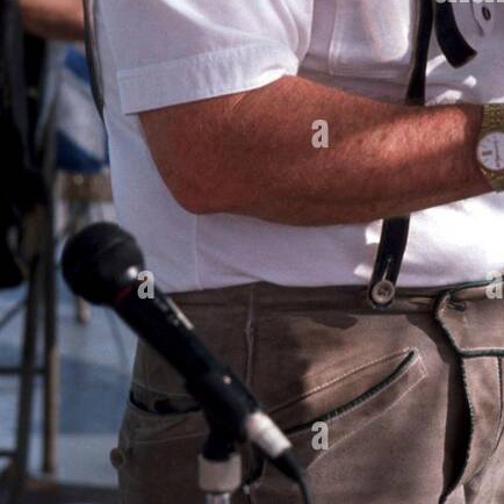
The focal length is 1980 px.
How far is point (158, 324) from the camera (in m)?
1.876
